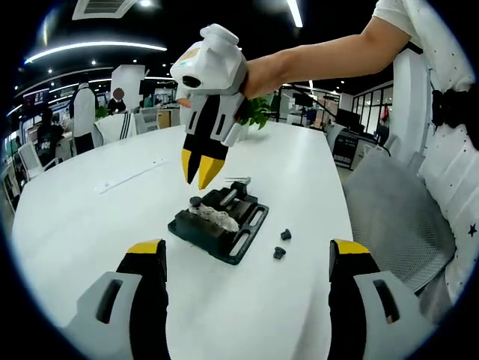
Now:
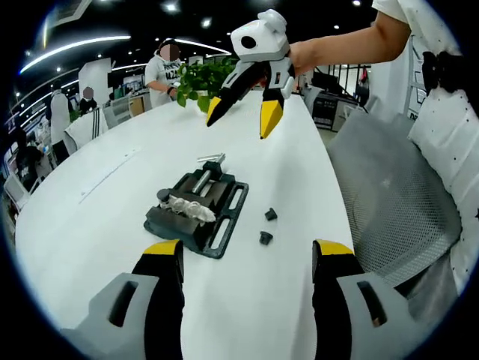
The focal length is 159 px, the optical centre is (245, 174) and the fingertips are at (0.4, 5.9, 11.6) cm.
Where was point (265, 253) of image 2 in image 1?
[277, 265]
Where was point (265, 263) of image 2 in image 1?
[277, 274]
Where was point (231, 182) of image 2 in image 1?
[254, 203]
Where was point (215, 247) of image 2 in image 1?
[233, 255]
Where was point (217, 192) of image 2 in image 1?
[242, 208]
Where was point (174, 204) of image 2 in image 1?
[203, 211]
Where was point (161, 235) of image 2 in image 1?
[183, 237]
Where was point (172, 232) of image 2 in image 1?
[196, 235]
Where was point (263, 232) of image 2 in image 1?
[278, 247]
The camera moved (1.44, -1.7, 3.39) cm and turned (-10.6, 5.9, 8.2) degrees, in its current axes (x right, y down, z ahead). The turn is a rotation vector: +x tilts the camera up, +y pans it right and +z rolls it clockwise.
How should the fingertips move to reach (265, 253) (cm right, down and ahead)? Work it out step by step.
In image 1: (277, 265)
Lens distortion: too large to triangulate
Estimated depth ~ 19.3 cm
Right of the camera ~ 2.6 cm
Down from the camera ~ 10.4 cm
From the fingertips = (right, down, depth) - fingertips = (2.6, 10.4, 19.3) - (0.4, 5.9, 11.6) = (2.2, 4.5, 7.7) cm
Would the fingertips close on that exact spot? no
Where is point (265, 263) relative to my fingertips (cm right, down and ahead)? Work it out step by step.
In image 1: (277, 274)
Lens distortion: too large to triangulate
Estimated depth ~ 18.0 cm
Right of the camera ~ 2.5 cm
Down from the camera ~ 11.4 cm
From the fingertips = (right, down, depth) - fingertips = (2.5, 11.4, 18.0) - (0.4, 5.9, 11.6) = (2.1, 5.5, 6.4) cm
Would the fingertips close on that exact spot? no
